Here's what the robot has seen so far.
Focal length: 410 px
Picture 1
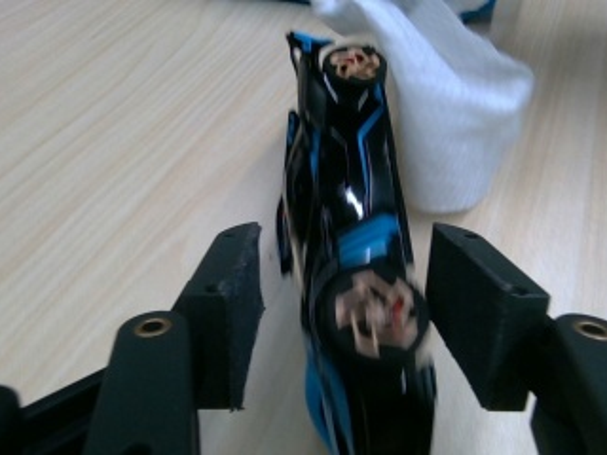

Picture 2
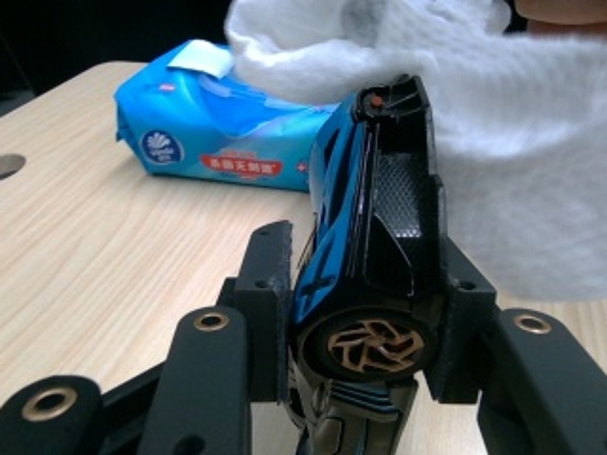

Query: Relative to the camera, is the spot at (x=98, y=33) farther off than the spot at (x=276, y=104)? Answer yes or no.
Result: yes
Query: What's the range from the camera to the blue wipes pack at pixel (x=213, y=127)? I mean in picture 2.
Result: approx. 11.1in
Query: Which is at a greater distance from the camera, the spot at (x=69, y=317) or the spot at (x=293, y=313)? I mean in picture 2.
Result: the spot at (x=69, y=317)
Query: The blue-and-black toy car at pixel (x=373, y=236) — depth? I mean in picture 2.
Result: approx. 3.2in
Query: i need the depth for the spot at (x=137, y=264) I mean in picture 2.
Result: approx. 10.3in
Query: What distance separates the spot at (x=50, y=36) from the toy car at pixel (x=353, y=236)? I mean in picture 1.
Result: approx. 12.4in
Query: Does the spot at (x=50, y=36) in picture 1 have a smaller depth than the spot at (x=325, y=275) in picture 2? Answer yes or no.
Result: no
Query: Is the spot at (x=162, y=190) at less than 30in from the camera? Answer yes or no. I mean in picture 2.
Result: yes
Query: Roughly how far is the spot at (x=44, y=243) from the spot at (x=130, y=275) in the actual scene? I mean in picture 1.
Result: approx. 1.9in
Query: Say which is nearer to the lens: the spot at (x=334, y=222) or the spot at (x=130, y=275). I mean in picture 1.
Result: the spot at (x=334, y=222)
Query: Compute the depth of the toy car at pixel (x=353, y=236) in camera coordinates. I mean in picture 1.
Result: approx. 3.3in
